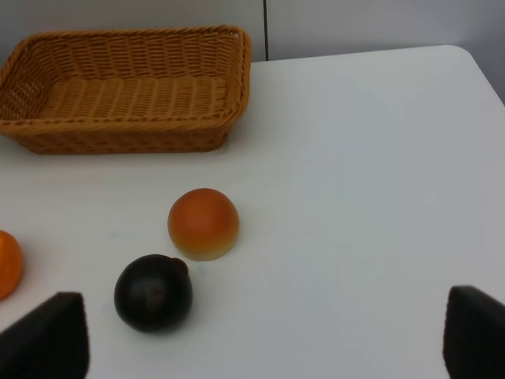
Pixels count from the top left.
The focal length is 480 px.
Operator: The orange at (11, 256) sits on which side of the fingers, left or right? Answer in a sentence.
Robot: The lateral correction needed for the orange at (11, 256) is to the left.
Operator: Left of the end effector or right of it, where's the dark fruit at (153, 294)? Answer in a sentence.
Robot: Relative to the end effector, the dark fruit at (153, 294) falls on the left.
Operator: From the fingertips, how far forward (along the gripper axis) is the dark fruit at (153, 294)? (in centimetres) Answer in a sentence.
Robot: To be level with the dark fruit at (153, 294), the gripper must still advance 21.3 cm.
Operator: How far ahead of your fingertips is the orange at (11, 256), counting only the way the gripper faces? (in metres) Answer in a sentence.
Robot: Along where the gripper points, the separation between its tips and the orange at (11, 256) is 0.272 m.
